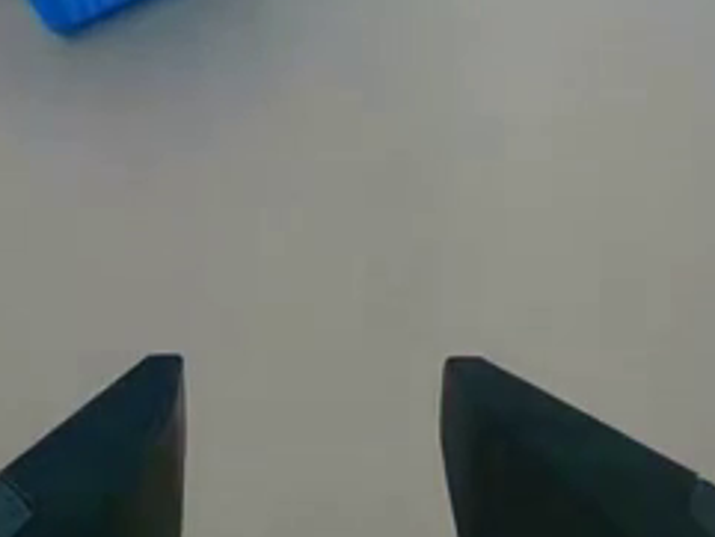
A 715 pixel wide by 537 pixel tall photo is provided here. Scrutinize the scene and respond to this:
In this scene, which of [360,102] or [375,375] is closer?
[375,375]

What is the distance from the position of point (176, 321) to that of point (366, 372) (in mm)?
58

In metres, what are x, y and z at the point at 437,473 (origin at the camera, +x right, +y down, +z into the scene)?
(0.019, 0.051, 0.245)

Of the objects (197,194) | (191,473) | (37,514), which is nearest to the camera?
(37,514)

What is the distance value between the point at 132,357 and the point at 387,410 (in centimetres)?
7.4

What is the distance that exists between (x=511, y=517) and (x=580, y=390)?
17.2 cm

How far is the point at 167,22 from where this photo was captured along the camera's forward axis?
0.354m

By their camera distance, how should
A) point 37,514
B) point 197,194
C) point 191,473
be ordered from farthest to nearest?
point 197,194
point 191,473
point 37,514

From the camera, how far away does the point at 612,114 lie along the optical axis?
1.014 feet

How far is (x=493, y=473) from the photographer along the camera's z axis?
0.303ft

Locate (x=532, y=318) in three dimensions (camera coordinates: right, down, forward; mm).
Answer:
(46, 13, 269)

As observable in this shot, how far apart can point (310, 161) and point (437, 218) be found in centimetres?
4.6

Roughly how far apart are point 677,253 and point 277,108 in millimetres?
133

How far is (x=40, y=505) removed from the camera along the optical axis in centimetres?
6.8

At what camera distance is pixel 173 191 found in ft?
1.002

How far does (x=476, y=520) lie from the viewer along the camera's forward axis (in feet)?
0.318

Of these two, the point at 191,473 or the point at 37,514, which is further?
the point at 191,473

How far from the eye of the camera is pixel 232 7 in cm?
35.5

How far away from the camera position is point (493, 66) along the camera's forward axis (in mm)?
326

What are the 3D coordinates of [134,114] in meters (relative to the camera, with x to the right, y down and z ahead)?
(-0.078, -0.054, 0.327)

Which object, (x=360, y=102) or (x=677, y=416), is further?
(x=360, y=102)

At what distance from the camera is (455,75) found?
0.325 m

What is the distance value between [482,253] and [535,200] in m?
0.025
